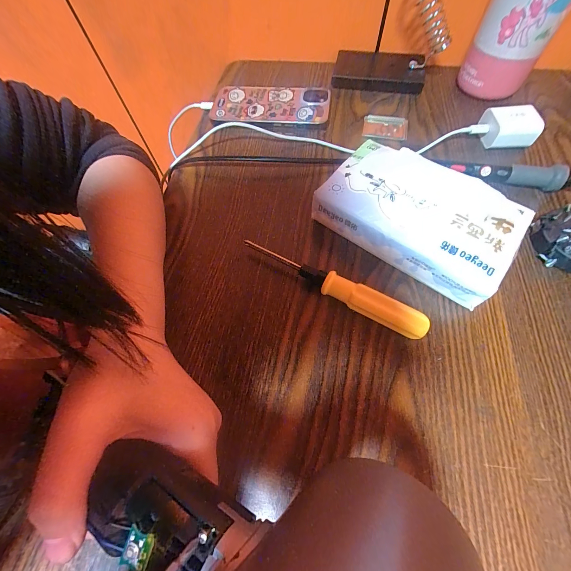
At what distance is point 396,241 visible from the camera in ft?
0.659

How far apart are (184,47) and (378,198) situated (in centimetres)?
39.7

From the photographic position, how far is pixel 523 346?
195 mm

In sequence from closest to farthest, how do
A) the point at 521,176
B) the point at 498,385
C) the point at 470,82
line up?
the point at 498,385 → the point at 521,176 → the point at 470,82

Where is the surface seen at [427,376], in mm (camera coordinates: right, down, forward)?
(101, 64, 190)

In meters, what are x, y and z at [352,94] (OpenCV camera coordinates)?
(0.081, -0.230, 0.322)

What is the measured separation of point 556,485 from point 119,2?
2.237 feet

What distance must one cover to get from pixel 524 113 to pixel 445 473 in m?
0.323

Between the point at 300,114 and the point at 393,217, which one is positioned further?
the point at 300,114

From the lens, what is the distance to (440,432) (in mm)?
175

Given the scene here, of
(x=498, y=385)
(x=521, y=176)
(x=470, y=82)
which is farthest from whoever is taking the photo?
(x=470, y=82)

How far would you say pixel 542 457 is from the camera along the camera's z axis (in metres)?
0.165

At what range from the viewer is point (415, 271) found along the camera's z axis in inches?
8.31

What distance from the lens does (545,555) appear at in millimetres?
146

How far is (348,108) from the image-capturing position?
312 mm

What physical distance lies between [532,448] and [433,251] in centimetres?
13.8

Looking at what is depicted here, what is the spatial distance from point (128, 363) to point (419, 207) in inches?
8.41

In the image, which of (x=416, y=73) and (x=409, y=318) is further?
(x=416, y=73)

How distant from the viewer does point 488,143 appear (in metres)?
0.274

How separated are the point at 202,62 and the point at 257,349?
44.7 cm

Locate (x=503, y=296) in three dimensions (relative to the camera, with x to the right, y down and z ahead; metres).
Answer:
(0.173, 0.009, 0.212)

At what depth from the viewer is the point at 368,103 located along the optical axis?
31.7 cm
